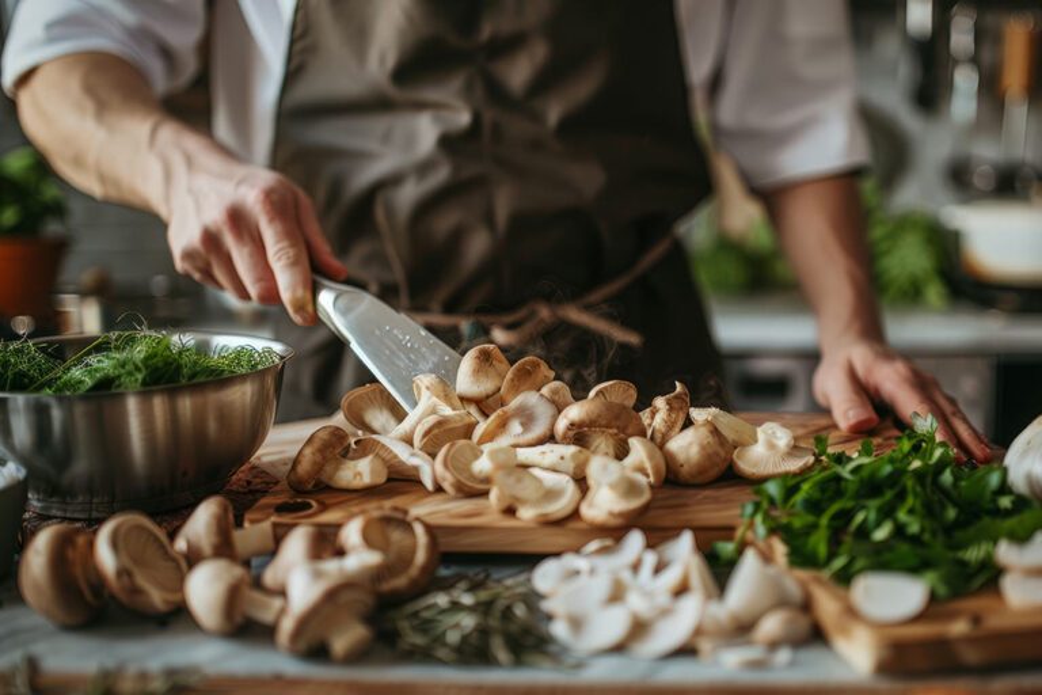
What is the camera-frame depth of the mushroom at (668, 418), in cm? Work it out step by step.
Opposite edges: (646, 431), (690, 396)
Real size across the line of sight ≈ 5.9 cm
Size in pixels = √((690 − 646)² + (431 − 396)²) = 56 px
Focal length ≈ 950 px
Distance from the camera = focal length × real size / size in pixels = 950 × 5.9 / 56 = 100.1 cm
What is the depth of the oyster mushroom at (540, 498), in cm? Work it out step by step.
Opposite edges: (491, 484), (579, 504)
Real size across the line of sight ≈ 8.3 cm
Size in pixels = √((579 − 491)² + (504 − 484)²) = 90 px
Distance from the camera = focal length × real size / size in pixels = 950 × 8.3 / 90 = 87.6 cm
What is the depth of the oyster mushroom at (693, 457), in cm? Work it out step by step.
Opposite edges: (662, 451), (733, 451)
Real size across the line of sight ≈ 7.1 cm
Size in pixels = 733 − 662 = 71 px
Distance from the camera = focal length × real size / size in pixels = 950 × 7.1 / 71 = 95.0 cm
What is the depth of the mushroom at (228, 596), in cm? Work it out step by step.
Opposite edges: (184, 599), (285, 600)
Real size across the line of sight ≈ 7.7 cm
Size in pixels = √((285 − 184)² + (600 − 599)²) = 101 px
Distance from the camera = focal length × real size / size in pixels = 950 × 7.7 / 101 = 72.4 cm
